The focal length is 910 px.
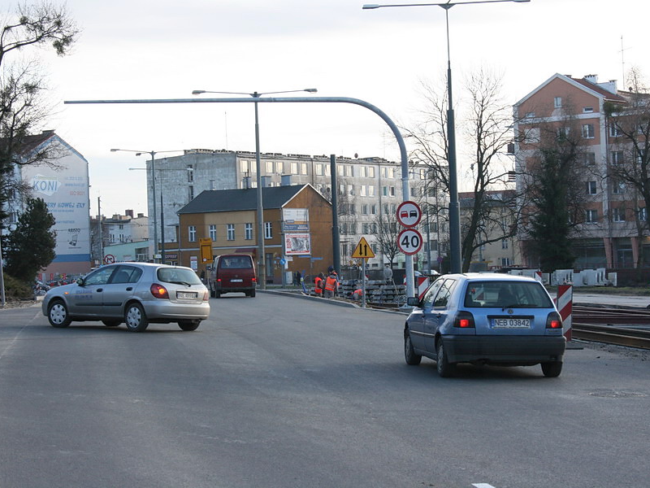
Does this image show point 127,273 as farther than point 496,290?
Yes

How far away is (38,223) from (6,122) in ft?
17.7

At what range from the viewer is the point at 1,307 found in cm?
3363

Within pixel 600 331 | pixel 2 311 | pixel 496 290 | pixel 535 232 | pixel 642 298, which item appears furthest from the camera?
pixel 535 232

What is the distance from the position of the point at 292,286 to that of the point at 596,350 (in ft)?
180

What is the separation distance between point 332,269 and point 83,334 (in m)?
21.8

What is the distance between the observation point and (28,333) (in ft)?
62.4

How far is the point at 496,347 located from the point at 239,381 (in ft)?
10.8

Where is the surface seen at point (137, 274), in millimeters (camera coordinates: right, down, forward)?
(-4137, 673, 19960)

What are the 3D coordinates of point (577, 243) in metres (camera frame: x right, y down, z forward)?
(18.99, -0.03, 68.60)

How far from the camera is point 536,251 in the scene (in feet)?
206

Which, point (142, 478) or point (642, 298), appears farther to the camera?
point (642, 298)

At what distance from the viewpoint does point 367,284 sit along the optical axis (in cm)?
3719

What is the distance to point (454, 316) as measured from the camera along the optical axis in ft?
38.3

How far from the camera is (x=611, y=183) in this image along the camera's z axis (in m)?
71.8

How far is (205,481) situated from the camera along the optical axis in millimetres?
6221

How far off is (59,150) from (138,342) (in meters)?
35.9

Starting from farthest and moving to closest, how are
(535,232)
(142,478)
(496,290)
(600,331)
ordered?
(535,232) > (600,331) > (496,290) > (142,478)

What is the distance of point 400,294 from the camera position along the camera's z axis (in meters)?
37.2

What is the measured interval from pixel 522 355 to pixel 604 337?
21.6 ft

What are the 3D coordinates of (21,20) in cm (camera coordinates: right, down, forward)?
(-1384, -1017, 4110)

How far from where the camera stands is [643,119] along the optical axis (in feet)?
196
